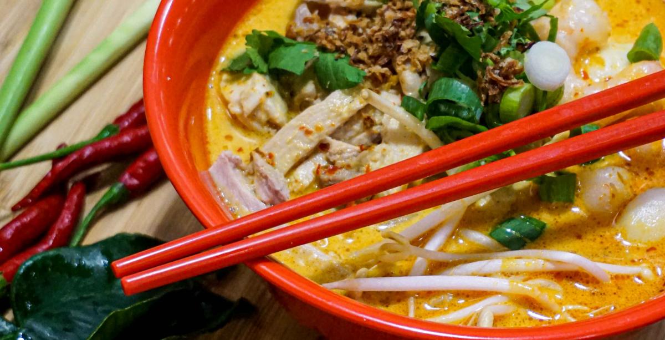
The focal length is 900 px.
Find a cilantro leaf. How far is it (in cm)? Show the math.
Location: (336, 72)
Endpoints: (313, 64), (362, 80)
Apparent size = √((362 − 313)² + (80 − 64)²) = 52 px
Real size ≈ 1.5 cm
Distance from the camera = focal length × real size / apparent size = 900 × 1.5 / 52 = 26.0 cm
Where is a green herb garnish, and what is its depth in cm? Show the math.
Location: (518, 232)
Endpoints: (492, 237), (546, 225)
Apparent size = √((546 − 492)² + (237 − 225)²) = 55 px
Real size ≈ 1.6 cm
Distance from the camera = focal length × real size / apparent size = 900 × 1.6 / 55 = 26.2 cm
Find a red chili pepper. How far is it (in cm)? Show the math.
Location: (90, 160)
Endpoints: (11, 207), (147, 129)
Apparent size = √((147 − 11)² + (207 − 129)²) = 157 px
Real size ≈ 5.3 cm
Distance from the camera = focal length × real size / apparent size = 900 × 5.3 / 157 = 30.4 cm
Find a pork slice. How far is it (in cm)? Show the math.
Location: (310, 128)
Endpoints: (270, 159), (358, 92)
Apparent size = √((358 − 270)² + (159 − 92)²) = 111 px
Real size ≈ 3.3 cm
Distance from the camera = focal length × real size / apparent size = 900 × 3.3 / 111 = 26.8 cm
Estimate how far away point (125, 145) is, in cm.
30.3
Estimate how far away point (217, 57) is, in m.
0.294
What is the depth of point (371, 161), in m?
0.268
